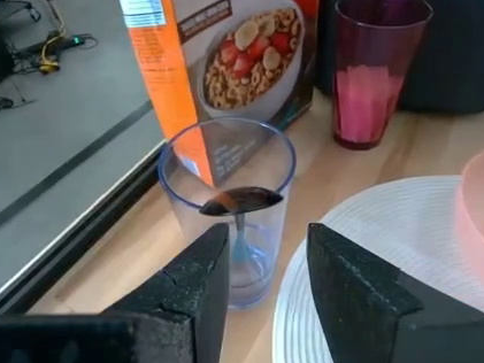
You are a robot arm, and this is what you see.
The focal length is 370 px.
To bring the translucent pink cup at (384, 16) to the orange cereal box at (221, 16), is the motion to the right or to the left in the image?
left

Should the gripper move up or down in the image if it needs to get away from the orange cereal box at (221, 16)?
down

